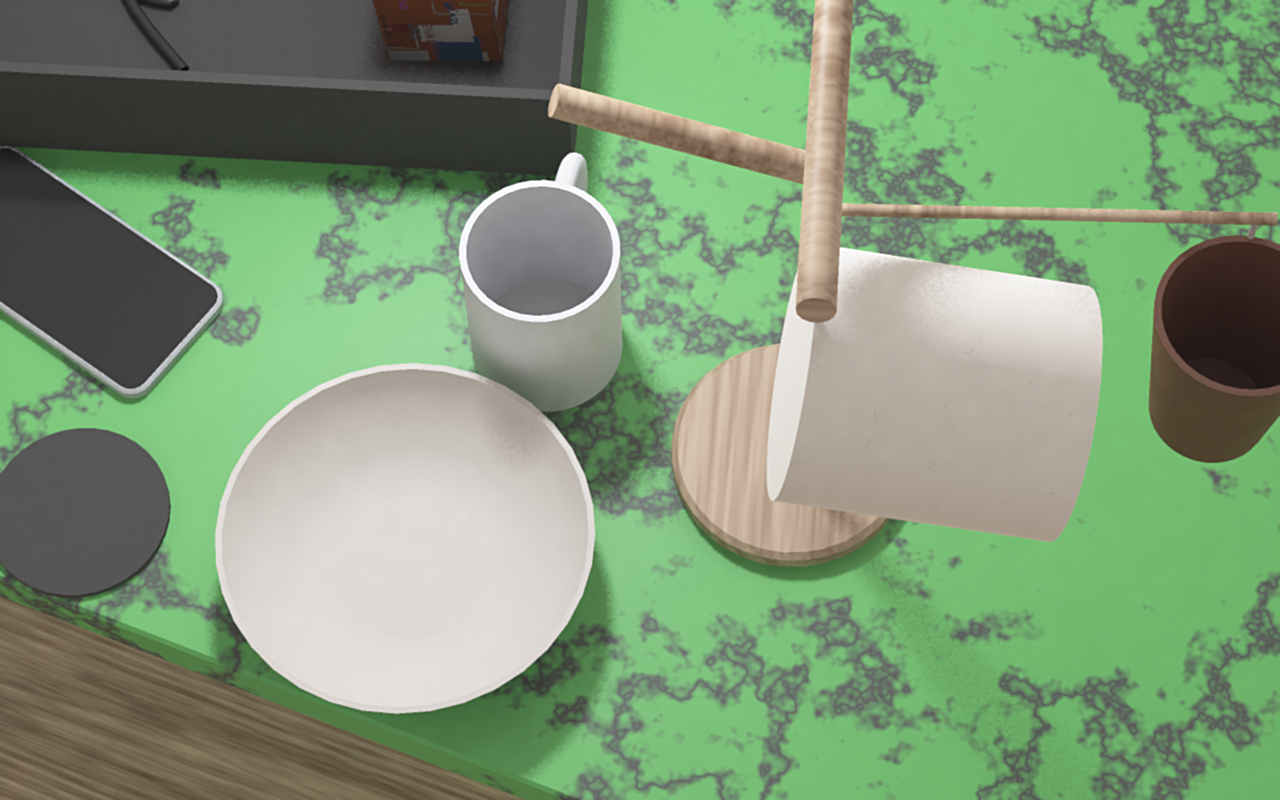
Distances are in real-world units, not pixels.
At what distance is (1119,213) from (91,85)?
54.9 cm

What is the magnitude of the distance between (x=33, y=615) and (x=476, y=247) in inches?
40.13

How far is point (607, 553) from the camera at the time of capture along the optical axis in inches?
56.38

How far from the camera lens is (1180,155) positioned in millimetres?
1527

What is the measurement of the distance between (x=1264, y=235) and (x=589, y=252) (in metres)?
0.35

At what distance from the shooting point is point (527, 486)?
4.690 feet

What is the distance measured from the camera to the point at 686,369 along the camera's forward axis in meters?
1.48

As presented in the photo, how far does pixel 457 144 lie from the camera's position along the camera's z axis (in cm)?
150.2

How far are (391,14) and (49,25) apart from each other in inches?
7.63

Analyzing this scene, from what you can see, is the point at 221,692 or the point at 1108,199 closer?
the point at 1108,199

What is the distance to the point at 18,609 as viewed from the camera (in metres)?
2.33

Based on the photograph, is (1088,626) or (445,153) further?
(445,153)

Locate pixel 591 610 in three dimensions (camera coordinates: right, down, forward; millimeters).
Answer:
(-23, 102, 1419)

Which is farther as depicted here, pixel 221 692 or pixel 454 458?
pixel 221 692

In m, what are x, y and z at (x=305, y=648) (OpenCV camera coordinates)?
(-0.159, 0.118, 1.393)

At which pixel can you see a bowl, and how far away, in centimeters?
[405,538], 143.2 centimeters

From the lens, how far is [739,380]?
145.7cm

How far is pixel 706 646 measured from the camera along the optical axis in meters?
1.41
